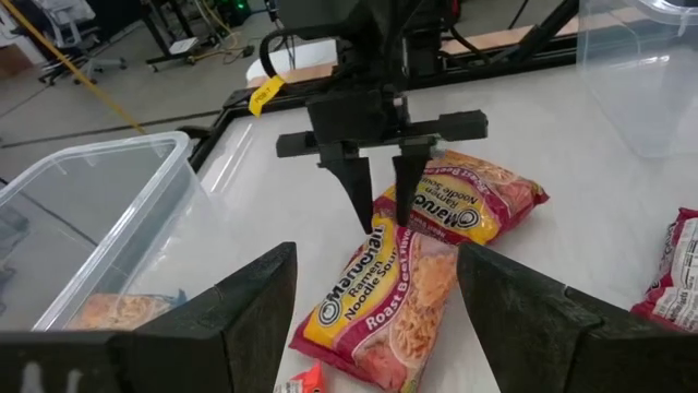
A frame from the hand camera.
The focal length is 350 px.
How far does the hand need to go straight ahead to be even with the red-and-yellow noodle packet at pixel (369, 331)? Use a full sentence.
Counting only the direction the gripper points, the red-and-yellow noodle packet at pixel (369, 331) is ahead of the jaw tips by 10.3 cm.
